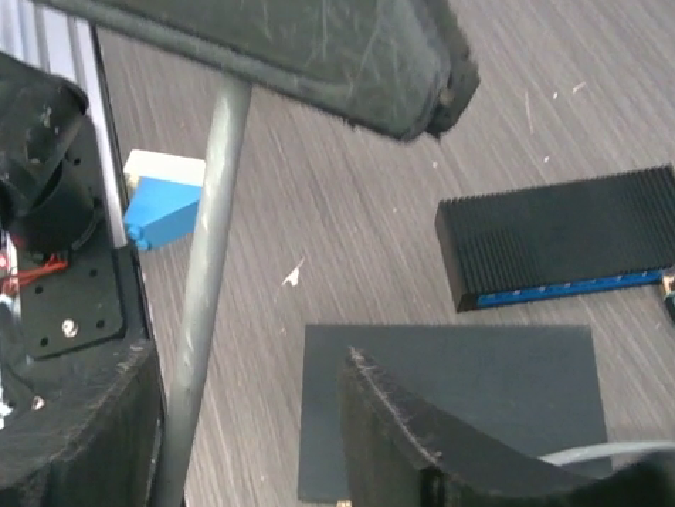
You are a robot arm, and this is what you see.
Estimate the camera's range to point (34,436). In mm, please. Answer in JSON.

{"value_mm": 84}

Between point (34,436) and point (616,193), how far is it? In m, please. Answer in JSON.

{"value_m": 0.375}

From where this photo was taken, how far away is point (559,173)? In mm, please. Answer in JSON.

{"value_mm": 429}

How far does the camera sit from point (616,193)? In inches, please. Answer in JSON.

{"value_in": 15.3}

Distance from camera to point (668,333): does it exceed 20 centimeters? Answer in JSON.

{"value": true}

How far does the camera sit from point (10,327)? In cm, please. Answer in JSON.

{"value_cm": 39.2}

